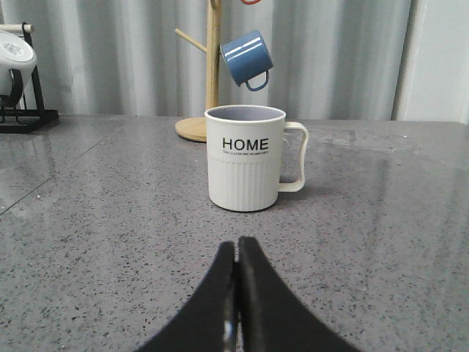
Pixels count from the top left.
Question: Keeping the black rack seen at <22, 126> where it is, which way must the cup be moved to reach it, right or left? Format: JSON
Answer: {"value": "left"}

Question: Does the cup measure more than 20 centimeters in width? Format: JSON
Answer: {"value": false}

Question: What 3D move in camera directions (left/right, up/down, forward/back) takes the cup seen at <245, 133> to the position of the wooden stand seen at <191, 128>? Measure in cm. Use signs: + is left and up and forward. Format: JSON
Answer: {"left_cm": 8.4, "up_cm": 3.6, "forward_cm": 29.2}

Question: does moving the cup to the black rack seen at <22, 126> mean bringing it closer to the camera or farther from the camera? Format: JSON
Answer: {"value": "farther"}

